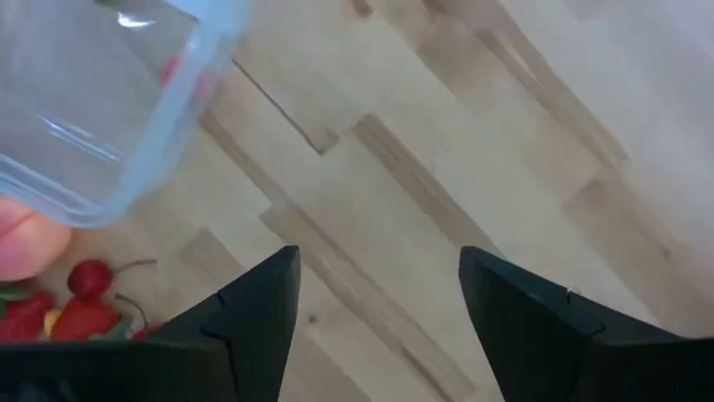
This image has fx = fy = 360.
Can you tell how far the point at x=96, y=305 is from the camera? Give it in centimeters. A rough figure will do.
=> 23
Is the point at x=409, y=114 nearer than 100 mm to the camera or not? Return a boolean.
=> False
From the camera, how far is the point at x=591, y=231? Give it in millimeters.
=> 234
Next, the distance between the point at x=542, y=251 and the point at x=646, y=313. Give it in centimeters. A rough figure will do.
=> 8
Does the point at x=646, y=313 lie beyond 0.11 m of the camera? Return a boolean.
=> True
